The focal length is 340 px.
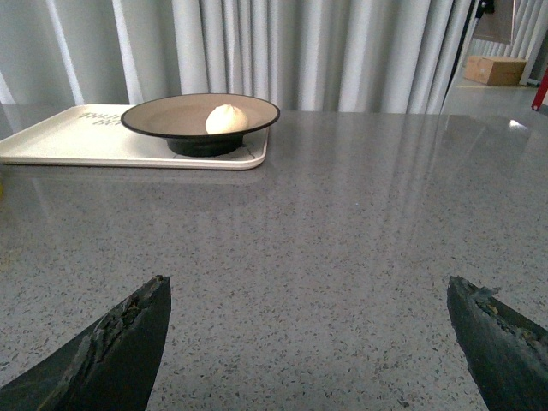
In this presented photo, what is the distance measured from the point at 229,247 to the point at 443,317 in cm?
17.8

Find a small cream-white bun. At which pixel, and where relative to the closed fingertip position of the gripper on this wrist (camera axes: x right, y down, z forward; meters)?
(227, 118), offset (-0.069, -0.141, 0.343)

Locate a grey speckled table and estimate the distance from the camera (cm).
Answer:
(342, 223), 34.3 cm

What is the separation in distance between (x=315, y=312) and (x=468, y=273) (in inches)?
5.46

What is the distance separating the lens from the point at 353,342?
0.717 feet

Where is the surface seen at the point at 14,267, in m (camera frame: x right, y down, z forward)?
(-0.212, 0.047, 0.275)

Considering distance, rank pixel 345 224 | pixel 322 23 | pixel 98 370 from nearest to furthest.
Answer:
pixel 98 370 → pixel 345 224 → pixel 322 23

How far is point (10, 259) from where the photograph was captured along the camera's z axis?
0.932ft

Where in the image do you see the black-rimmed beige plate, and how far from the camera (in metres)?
[163, 116], 0.542 metres

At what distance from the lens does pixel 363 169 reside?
0.460 m

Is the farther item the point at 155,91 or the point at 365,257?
the point at 155,91

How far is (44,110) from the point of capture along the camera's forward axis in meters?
0.708

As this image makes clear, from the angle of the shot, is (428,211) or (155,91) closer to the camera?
(428,211)

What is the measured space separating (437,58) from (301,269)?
23.76 inches

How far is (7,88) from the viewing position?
0.720m

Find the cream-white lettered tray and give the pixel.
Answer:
(78, 138)

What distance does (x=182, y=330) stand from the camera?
0.733ft

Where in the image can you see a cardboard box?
(492, 69)

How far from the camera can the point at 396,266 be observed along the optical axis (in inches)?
11.25

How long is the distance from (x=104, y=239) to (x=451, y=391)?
0.293 metres

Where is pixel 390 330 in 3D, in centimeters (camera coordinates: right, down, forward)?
(7.7, 8.1, 22.7)

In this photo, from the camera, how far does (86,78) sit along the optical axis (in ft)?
2.254
